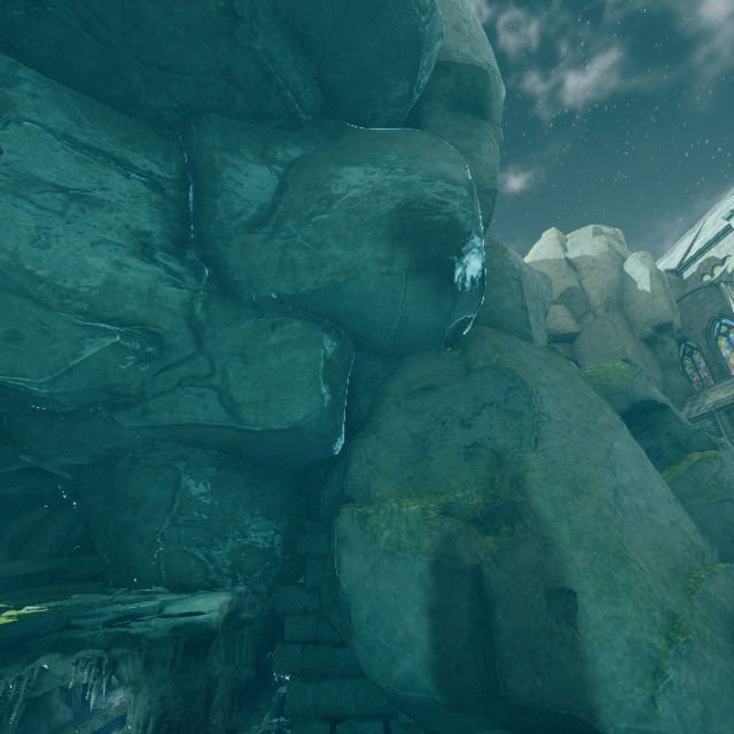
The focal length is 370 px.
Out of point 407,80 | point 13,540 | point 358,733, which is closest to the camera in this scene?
point 358,733

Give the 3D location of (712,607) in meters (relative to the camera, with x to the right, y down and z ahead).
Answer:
(3.73, 2.59, 3.96)

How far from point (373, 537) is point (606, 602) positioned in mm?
2327

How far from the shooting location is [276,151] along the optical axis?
584 centimetres

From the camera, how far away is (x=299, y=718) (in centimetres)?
561

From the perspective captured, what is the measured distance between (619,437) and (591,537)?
2282 mm

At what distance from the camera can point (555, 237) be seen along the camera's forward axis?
30047mm

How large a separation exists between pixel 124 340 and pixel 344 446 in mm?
3810

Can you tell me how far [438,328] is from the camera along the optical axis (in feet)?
20.4

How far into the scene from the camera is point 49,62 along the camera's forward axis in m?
4.59

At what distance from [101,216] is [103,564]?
527 centimetres

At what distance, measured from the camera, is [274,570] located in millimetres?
6691

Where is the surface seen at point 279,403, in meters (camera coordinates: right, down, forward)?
(-1.29, 0.53, 5.39)

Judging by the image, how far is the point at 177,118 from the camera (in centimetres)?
552

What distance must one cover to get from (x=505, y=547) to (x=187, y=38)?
7158 millimetres

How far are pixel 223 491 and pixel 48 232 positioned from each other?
4231mm

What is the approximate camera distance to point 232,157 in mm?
5535

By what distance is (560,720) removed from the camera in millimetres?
3059

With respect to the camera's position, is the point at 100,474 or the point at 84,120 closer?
the point at 84,120

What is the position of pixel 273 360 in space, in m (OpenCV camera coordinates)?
(-1.39, -0.09, 5.48)

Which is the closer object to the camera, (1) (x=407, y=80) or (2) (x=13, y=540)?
(1) (x=407, y=80)

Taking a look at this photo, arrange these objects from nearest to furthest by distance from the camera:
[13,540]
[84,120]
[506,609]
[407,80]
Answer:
1. [506,609]
2. [84,120]
3. [407,80]
4. [13,540]

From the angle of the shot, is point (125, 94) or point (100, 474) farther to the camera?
point (100, 474)
